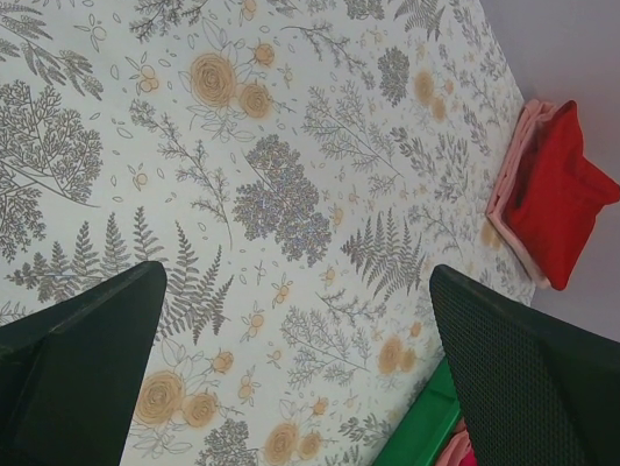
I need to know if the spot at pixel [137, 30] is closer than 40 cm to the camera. Yep.
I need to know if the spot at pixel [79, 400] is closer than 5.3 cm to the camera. Nope.
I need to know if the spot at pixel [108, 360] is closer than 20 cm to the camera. Yep.
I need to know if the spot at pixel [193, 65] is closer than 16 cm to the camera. Nope.
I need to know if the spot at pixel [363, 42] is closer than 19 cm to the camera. Nope.
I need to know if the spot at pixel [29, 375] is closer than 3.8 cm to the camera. Nope.
